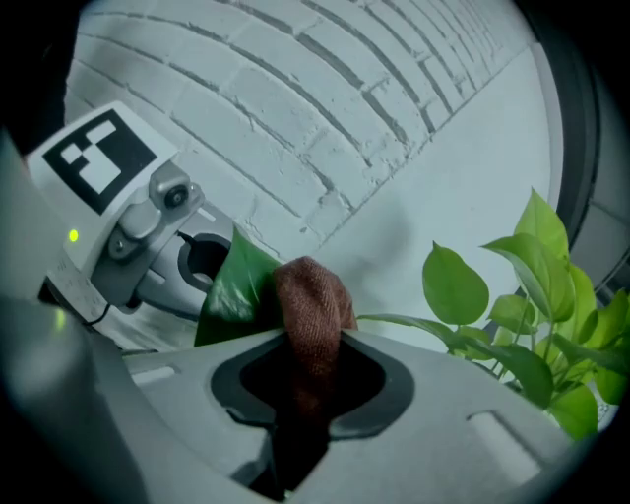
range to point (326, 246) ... 24.1 cm.
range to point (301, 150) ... 16.6 cm.
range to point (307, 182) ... 18.8 cm.
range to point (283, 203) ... 19.8 cm.
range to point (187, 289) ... 7.9 cm.
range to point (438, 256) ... 16.9 cm.
